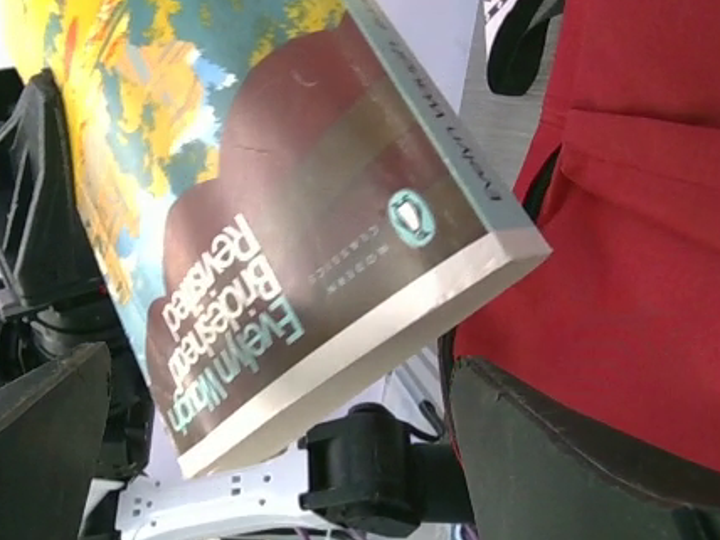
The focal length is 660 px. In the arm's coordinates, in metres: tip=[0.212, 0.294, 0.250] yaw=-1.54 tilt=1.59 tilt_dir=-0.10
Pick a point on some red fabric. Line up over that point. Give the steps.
Red fabric: at (670, 320)
Spot straight below the gripper: (277, 366)
Gap right in the picture ≈ -0.077 m, ignoring height (the point only appears right of the landing spot because of the viewpoint)
Gap up in the picture ≈ 0.124 m
Picture right, in the arm's axes = (cos(yaw), sin(yaw)) = (cos(-1.54), sin(-1.54)) = (0.031, -1.000)
Picture up, in the arm's axes = (-sin(yaw), cos(yaw)) = (1.000, 0.031)
Move = gap right · picture right + gap up · picture up = -0.077 · (0.031, -1.000) + 0.124 · (1.000, 0.031) = (0.122, 0.081) m
Target = tip + move = (0.212, 0.294) + (0.122, 0.081) = (0.334, 0.375) m
Length of the move = √(0.122² + 0.081²) = 0.146 m
Lined up before the move (within 0.02 m)? 0.146 ≥ 0.02, so no
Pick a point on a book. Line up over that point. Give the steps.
Book: at (296, 216)
Spot straight below the gripper: (277, 366)
Gap right in the picture ≈ 0.034 m
Gap up in the picture ≈ 0.011 m
Picture right, in the arm's axes = (cos(yaw), sin(yaw)) = (cos(-1.54), sin(-1.54)) = (0.031, -1.000)
Picture up, in the arm's axes = (-sin(yaw), cos(yaw)) = (1.000, 0.031)
Move = gap right · picture right + gap up · picture up = 0.034 · (0.031, -1.000) + 0.011 · (1.000, 0.031) = (0.012, -0.034) m
Target = tip + move = (0.212, 0.294) + (0.012, -0.034) = (0.224, 0.260) m
Length of the move = √(0.012² + (-0.034)²) = 0.036 m
Lined up before the move (within 0.02 m)? 0.036 ≥ 0.02, so no
